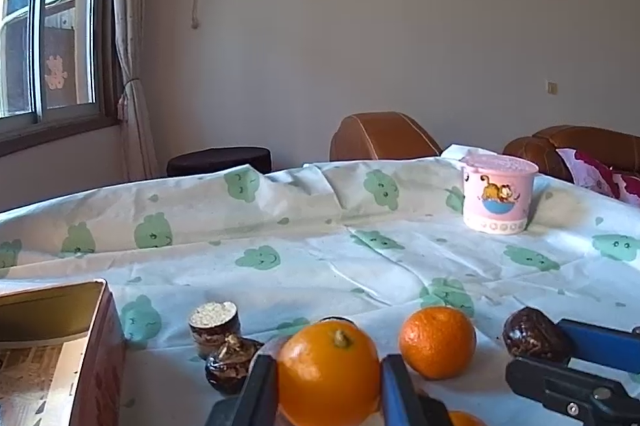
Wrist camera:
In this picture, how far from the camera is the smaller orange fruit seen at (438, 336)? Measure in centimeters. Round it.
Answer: Roughly 21 cm from the viewpoint.
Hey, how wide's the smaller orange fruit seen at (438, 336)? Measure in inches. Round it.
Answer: 2 in, roughly.
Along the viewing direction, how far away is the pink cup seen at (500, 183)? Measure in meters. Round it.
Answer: About 0.42 m.
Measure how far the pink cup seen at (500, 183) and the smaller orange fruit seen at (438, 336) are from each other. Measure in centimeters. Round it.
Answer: Around 29 cm, point to point.
